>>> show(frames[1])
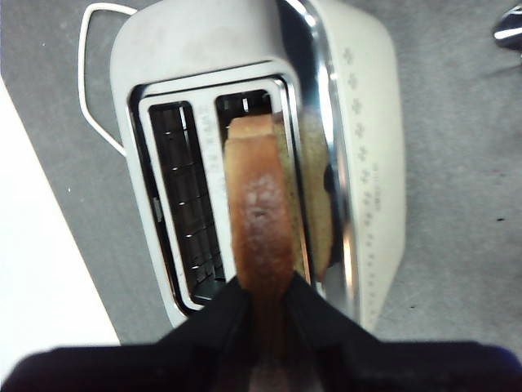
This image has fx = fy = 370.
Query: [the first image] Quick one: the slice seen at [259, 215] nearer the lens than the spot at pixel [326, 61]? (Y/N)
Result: Y
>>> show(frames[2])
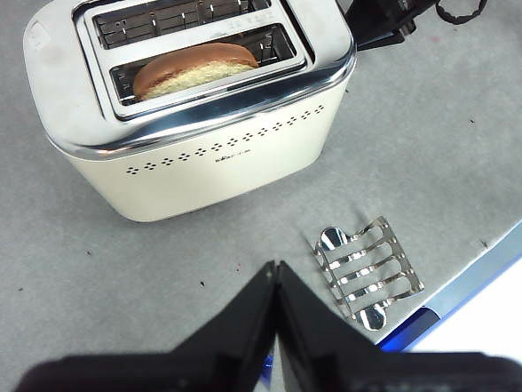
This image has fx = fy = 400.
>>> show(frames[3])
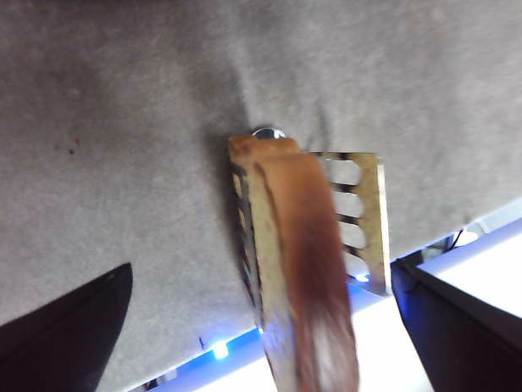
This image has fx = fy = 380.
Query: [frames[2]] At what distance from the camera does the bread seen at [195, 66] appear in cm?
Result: 31
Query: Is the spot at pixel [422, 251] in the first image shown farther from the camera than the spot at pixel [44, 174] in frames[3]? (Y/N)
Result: Y
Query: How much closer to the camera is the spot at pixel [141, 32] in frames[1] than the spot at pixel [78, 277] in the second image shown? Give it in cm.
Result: 21
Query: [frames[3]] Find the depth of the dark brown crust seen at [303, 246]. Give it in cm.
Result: 10
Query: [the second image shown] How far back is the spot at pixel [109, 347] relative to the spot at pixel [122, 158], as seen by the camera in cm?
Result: 12
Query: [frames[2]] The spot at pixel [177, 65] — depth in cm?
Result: 31
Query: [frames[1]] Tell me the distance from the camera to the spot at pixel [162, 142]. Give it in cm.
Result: 25
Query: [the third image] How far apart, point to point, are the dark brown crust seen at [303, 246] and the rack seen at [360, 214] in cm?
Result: 14
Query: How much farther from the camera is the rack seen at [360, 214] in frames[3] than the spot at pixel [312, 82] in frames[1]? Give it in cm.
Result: 5
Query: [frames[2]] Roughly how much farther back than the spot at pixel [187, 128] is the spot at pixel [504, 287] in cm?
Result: 16
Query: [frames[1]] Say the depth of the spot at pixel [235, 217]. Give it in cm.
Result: 10
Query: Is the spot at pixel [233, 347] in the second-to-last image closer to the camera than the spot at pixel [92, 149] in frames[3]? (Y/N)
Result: Y
